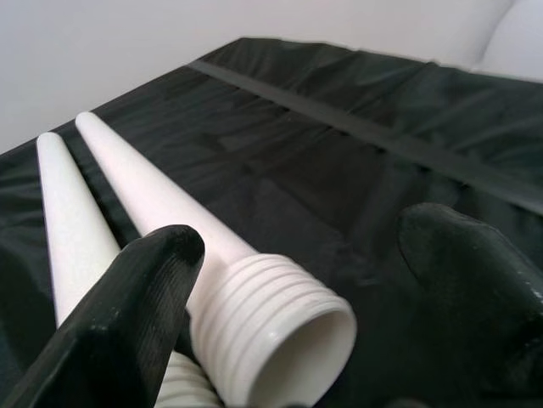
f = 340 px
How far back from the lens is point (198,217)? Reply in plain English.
The z-distance from the camera to point (198,217) is 5.6 inches.
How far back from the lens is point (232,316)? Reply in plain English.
Point (232,316) appears at a camera distance of 3.6 inches.
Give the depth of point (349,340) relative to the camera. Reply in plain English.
The depth at point (349,340) is 4.1 inches.
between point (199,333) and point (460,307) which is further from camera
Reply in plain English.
Between point (199,333) and point (460,307), the object deeper in the scene is point (199,333).
